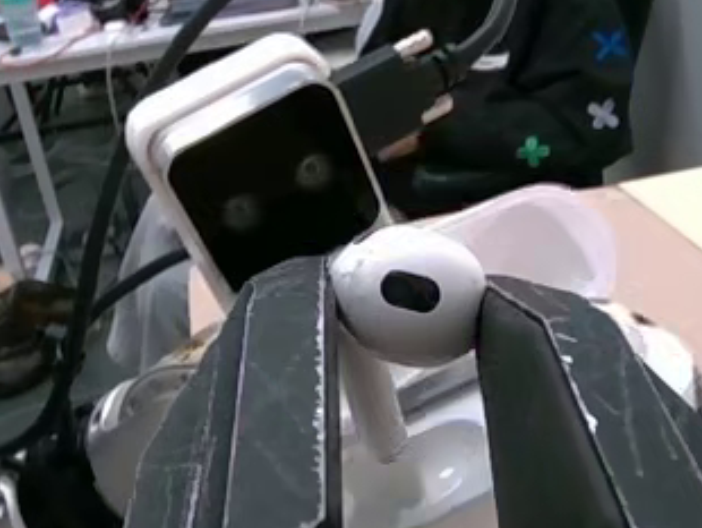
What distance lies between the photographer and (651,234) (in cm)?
68.2

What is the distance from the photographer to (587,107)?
1078mm

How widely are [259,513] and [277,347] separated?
0.018 meters

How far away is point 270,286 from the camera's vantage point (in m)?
0.087

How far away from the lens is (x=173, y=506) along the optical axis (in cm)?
6.2

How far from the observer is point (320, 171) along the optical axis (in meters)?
0.188

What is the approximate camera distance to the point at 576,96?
3.526 ft

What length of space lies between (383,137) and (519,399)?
13.4 cm

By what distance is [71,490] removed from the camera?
12.60 inches

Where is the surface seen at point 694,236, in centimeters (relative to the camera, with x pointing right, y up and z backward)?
(25.6, 2.1, -66.7)

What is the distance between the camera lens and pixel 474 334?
0.100 m

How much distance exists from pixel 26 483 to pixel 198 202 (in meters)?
0.188

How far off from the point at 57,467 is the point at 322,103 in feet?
0.648

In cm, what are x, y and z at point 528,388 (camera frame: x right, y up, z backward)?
(1.6, -1.1, -7.9)

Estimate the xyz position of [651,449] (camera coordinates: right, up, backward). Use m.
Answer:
(0.022, -0.014, -0.067)

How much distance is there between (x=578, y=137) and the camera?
1083mm
